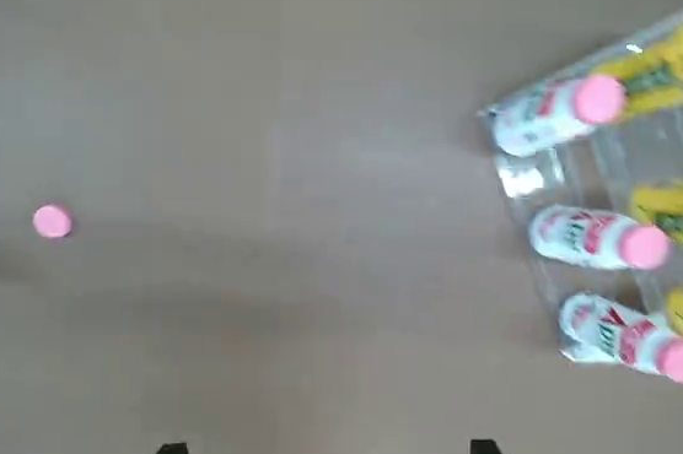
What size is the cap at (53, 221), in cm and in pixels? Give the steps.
Actual span: about 5.0 cm
Edge pixels: (32, 221), (73, 221)
Apparent span = 73 - 32 = 41 px
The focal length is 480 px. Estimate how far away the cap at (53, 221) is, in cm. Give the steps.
Distance from the camera = focal length * actual span / apparent span = 480 * 5.0 / 41 = 58.5 cm
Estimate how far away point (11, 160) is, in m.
0.578
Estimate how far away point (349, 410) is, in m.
0.650
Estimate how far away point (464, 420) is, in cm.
65.9
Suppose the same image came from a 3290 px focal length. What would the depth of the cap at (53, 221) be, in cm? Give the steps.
Distance from the camera = focal length * actual span / apparent span = 3290 * 5.0 / 41 = 401.2 cm
